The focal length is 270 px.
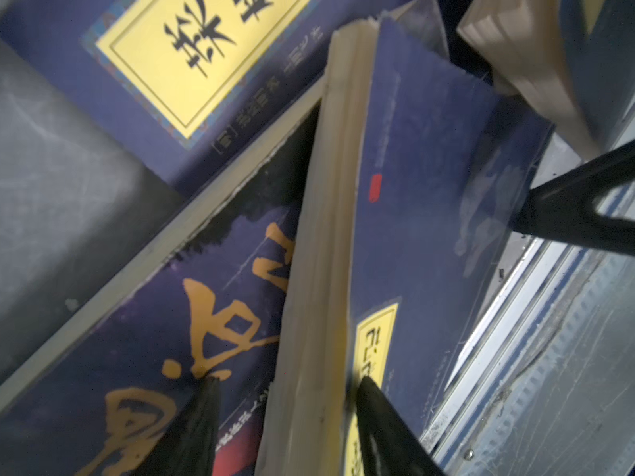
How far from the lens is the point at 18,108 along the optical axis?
0.238 feet

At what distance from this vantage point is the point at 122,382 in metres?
0.075

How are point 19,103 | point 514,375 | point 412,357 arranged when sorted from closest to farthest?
point 19,103 < point 412,357 < point 514,375

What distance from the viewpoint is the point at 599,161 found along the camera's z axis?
13.7cm

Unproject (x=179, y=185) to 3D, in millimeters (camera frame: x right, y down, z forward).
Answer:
(-46, -16, 85)

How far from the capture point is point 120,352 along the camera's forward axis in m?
0.071

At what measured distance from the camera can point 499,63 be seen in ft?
0.391

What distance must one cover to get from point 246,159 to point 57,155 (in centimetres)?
6.3

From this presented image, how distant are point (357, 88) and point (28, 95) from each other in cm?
9.8

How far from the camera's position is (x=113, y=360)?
7.1cm

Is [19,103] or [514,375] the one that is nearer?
[19,103]

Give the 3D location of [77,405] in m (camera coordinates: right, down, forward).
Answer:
(-0.068, 0.045, 0.069)

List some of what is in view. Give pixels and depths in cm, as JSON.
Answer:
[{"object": "top navy book", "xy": [317, 288], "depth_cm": 8.2}]

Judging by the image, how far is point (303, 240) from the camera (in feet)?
0.282

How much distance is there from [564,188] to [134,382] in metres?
0.198

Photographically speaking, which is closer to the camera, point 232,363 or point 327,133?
point 327,133

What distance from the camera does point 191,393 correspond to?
0.299 ft

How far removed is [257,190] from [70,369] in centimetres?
6.8
